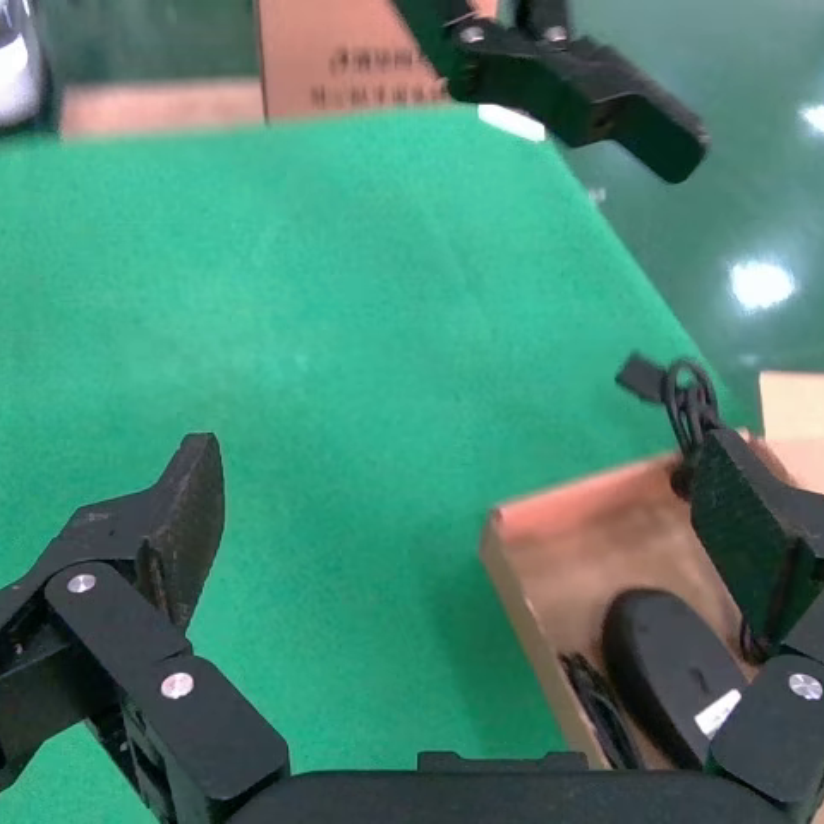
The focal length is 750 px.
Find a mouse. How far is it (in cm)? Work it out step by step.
Location: (678, 660)
Opposite edges: (628, 708), (715, 633)
Size in pixels = √((715 - 628)² + (708 - 633)²) = 115 px
Physical size ≈ 6.0 cm
Depth = focal length · physical size / size in pixels = 750 · 6.0 / 115 = 39.1 cm
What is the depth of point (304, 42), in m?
1.263
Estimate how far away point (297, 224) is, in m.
0.632
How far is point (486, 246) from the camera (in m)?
0.634
